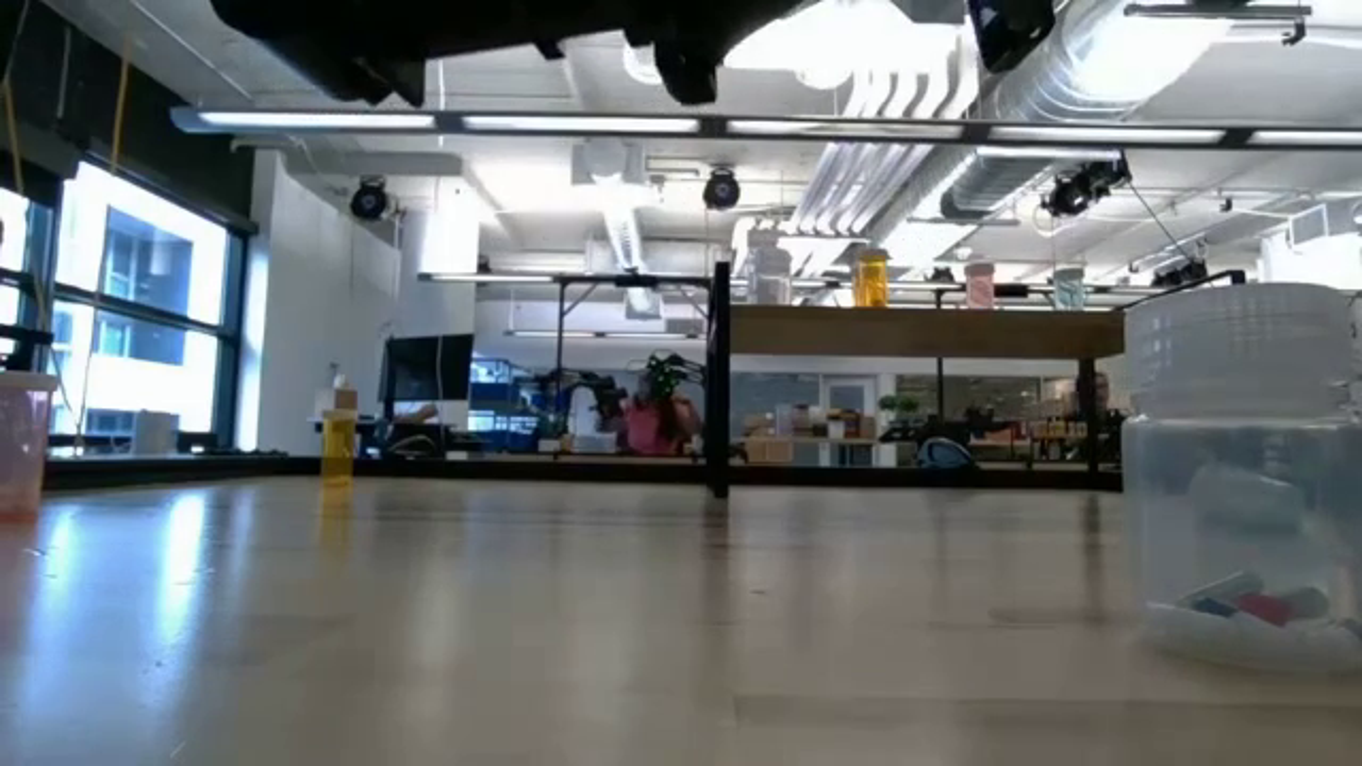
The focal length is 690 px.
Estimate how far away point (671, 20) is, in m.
0.318
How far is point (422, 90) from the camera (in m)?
0.323
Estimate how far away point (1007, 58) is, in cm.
35.7
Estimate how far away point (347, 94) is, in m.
0.346
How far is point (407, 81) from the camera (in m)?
0.310
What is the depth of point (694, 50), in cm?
34.2
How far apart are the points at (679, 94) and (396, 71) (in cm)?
14.2
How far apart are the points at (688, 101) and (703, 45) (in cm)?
4.4
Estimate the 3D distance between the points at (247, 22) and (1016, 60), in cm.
36.6
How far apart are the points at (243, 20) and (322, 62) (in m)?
0.032
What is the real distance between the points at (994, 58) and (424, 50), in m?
0.282
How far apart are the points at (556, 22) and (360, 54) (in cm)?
8.6
